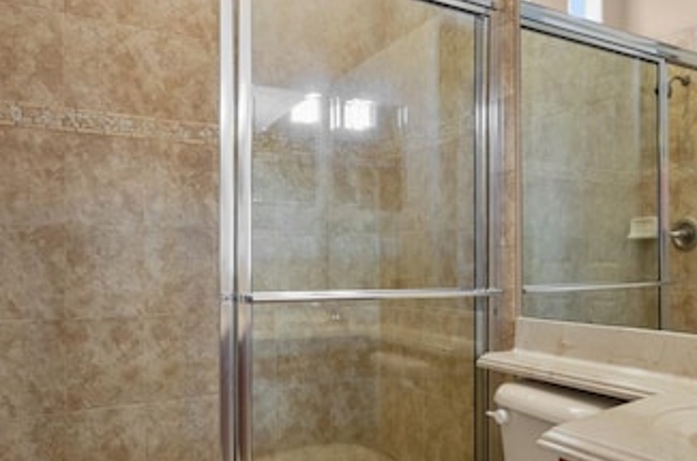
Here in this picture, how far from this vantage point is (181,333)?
2415 mm

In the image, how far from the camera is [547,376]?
149 centimetres

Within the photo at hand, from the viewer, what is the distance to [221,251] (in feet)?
5.35

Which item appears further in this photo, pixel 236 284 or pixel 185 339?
pixel 185 339

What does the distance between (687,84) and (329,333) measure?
1.16m

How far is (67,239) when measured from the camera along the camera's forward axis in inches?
90.5

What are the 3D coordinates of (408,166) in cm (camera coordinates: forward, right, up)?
(195, 20, 20)

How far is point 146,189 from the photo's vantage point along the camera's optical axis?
2.39m

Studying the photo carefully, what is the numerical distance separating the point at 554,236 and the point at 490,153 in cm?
37

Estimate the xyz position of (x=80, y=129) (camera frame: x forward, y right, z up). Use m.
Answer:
(2.32, -0.90, 0.34)

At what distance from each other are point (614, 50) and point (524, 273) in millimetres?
704

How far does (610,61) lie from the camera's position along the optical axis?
1.64 metres

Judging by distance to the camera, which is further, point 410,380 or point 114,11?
point 114,11

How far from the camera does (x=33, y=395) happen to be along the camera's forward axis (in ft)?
7.34

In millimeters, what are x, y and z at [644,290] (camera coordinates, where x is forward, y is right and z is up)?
(1480, 765, -154)

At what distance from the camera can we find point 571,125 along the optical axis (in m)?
1.79

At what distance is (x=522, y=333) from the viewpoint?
1853 mm

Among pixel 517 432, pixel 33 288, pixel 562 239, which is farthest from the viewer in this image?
pixel 33 288

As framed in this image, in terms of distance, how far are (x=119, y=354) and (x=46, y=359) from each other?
0.22 m

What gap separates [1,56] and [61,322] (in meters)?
0.89

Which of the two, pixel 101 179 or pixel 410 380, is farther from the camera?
pixel 101 179

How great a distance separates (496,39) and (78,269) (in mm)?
1637

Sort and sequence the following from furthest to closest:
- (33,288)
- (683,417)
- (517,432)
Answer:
(33,288) > (517,432) > (683,417)
